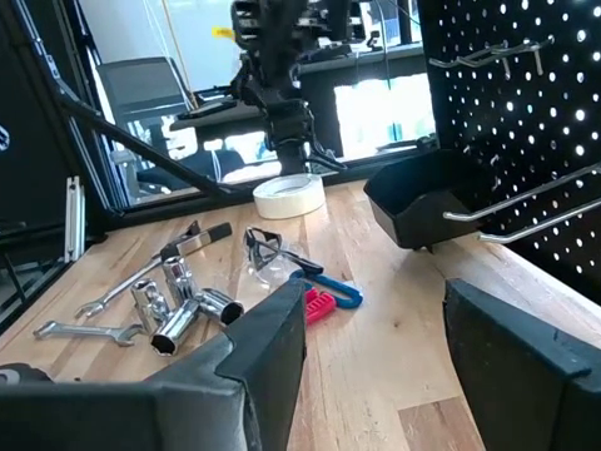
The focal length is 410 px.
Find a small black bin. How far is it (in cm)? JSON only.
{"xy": [420, 204], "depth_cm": 40.9}
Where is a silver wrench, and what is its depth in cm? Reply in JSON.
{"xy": [122, 333], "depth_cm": 41.2}
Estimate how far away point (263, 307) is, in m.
0.087
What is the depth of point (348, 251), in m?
0.507
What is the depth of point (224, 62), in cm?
288.0
